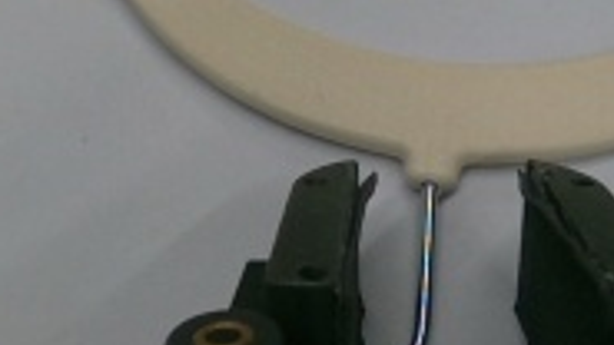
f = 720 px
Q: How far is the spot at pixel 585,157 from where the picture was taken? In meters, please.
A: The depth is 0.116 meters.
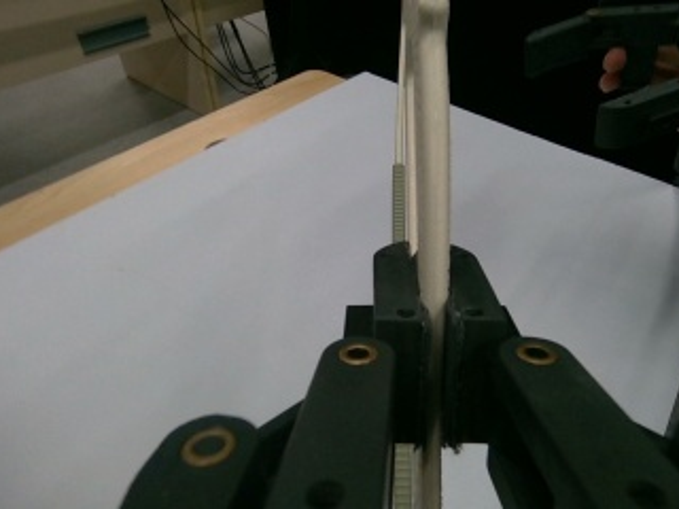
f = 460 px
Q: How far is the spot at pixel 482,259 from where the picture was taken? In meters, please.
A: The depth is 0.401 meters.
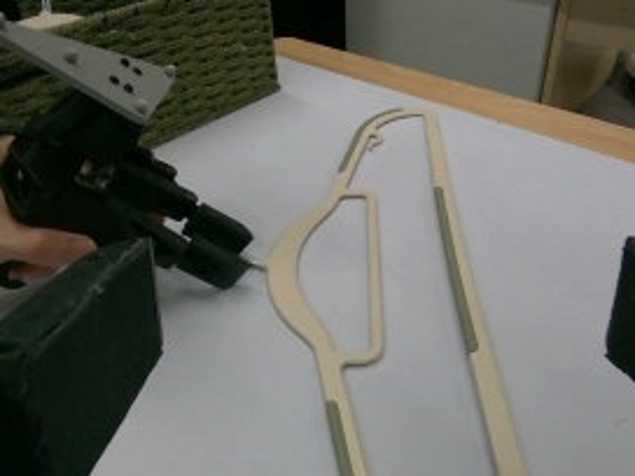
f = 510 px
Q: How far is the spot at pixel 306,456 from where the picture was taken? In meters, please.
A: The depth is 0.230 meters.
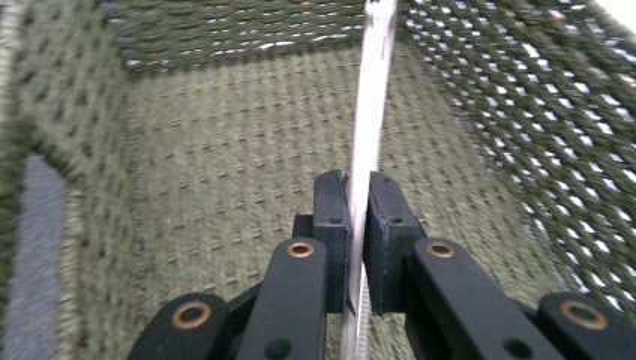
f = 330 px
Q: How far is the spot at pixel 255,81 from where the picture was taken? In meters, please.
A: The depth is 0.266 meters.
